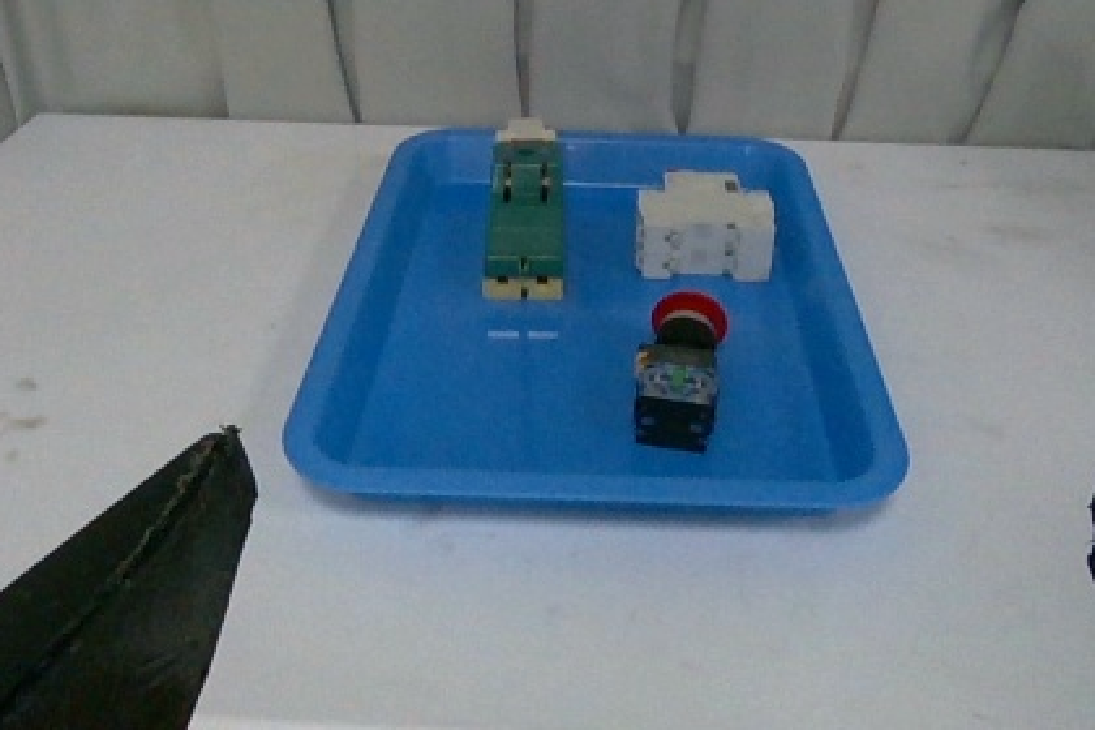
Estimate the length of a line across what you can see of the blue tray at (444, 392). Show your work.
Physical span ≈ 25.7 cm
Edges: (330, 312), (862, 327)
Span in the image = √((862 − 330)² + (327 − 312)²) = 532 px
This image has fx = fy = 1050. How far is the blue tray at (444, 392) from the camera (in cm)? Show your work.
Depth = focal length × physical span / span in the image = 1050 × 25.7 / 532 = 50.7 cm
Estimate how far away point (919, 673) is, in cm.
37.7
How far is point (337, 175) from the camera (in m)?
0.692
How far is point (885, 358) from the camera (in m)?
0.535
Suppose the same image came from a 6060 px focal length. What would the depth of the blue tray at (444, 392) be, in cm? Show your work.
Depth = focal length × physical span / span in the image = 6060 × 25.7 / 532 = 292.7 cm
